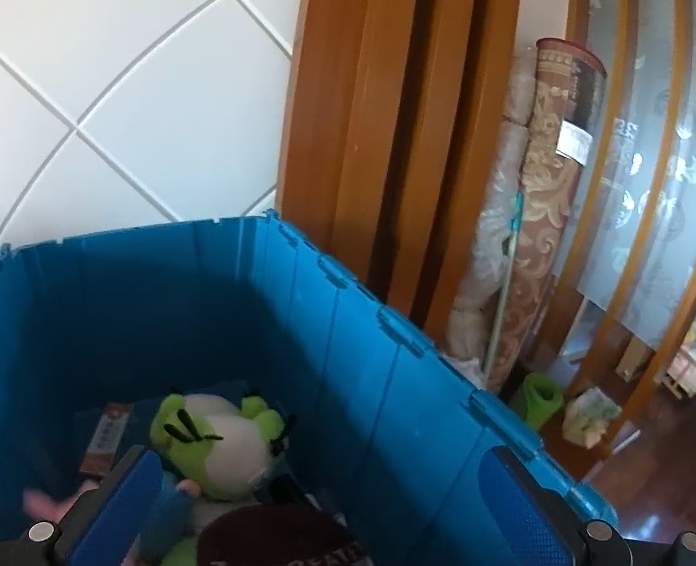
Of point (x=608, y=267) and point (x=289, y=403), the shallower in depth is point (x=289, y=403).
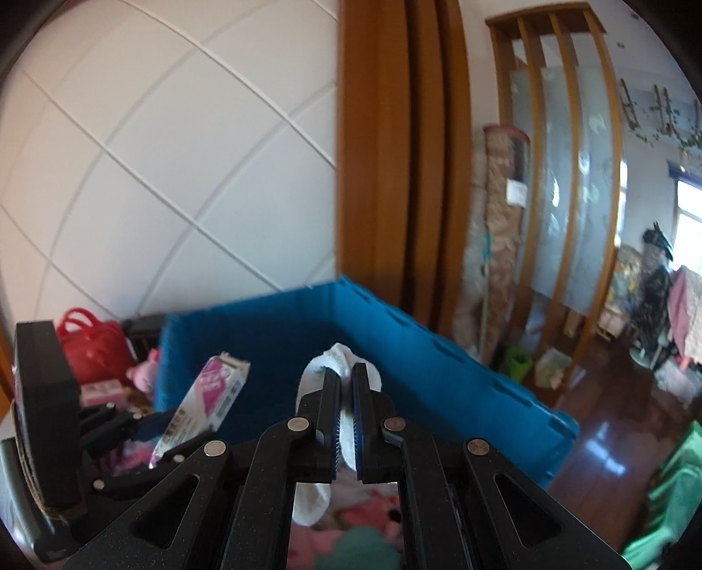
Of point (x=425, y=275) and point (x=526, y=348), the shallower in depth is point (x=425, y=275).
